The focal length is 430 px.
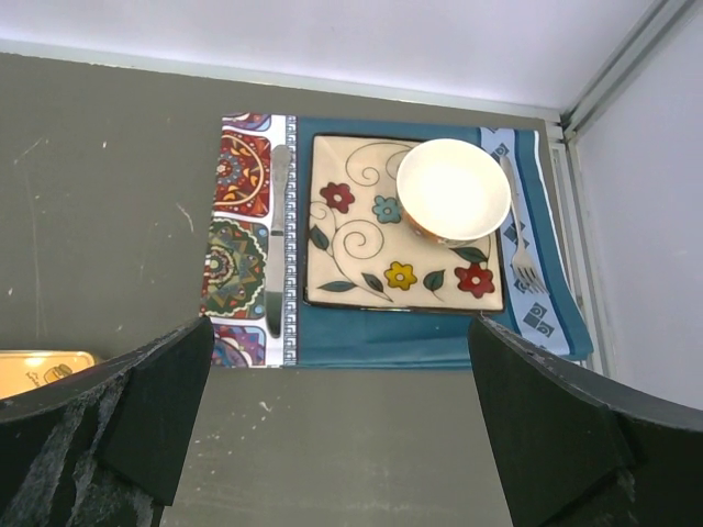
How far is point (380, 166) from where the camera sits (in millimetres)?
502

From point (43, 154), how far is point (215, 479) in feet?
1.300

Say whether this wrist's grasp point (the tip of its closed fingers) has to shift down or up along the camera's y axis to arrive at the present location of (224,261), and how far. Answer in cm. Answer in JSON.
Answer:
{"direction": "up", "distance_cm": 2.6}

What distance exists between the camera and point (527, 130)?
56.1cm

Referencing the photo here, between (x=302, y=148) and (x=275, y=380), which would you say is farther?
(x=302, y=148)

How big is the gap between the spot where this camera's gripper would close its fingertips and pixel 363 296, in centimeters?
28.9

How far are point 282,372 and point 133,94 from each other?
0.383 m

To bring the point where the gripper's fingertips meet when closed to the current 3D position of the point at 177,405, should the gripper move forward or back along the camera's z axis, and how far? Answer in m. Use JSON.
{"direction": "back", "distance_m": 0.032}

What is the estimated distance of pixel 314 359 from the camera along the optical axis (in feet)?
1.375

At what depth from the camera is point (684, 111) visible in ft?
1.386

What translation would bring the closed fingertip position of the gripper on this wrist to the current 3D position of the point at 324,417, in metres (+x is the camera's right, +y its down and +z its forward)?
(-0.021, 0.122, 0.256)

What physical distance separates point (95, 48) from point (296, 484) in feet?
1.850

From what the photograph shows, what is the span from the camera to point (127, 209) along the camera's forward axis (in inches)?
18.12

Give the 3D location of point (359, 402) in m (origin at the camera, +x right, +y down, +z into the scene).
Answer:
(0.008, 0.130, 0.414)

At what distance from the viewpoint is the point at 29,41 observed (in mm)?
529

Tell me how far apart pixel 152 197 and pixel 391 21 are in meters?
0.336

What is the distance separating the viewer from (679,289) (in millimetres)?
411

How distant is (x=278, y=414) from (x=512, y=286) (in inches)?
11.05

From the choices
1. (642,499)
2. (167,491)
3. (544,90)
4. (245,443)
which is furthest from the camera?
(544,90)

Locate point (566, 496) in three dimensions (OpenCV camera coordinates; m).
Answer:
(0.043, 0.046, 0.085)

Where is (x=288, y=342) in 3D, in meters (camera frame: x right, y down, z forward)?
(-0.062, 0.073, 0.423)

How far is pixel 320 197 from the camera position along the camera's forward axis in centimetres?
47.2

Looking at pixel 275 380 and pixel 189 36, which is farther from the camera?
pixel 189 36

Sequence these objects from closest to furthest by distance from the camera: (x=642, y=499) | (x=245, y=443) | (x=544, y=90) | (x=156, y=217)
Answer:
(x=642, y=499) → (x=245, y=443) → (x=156, y=217) → (x=544, y=90)

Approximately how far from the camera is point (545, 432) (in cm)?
9.3

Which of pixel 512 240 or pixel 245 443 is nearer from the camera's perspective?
pixel 245 443

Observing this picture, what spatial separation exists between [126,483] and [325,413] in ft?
1.083
